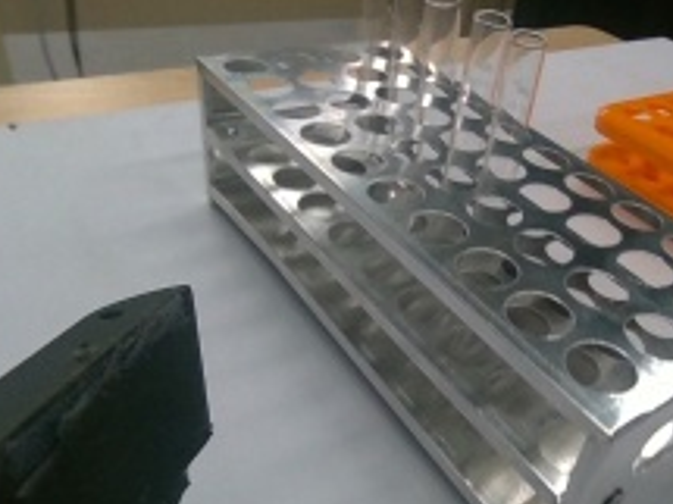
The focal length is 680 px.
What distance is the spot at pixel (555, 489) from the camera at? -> Maybe 16.9 centimeters.
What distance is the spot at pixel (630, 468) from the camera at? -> Maybe 16.5 centimeters.
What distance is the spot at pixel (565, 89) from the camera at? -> Maybe 52.6 centimeters.
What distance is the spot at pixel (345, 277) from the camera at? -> Maybe 24.2 centimeters.
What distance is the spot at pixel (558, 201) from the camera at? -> Maybe 22.9 centimeters.
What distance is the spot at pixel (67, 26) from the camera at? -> Maybe 152.7 centimeters.
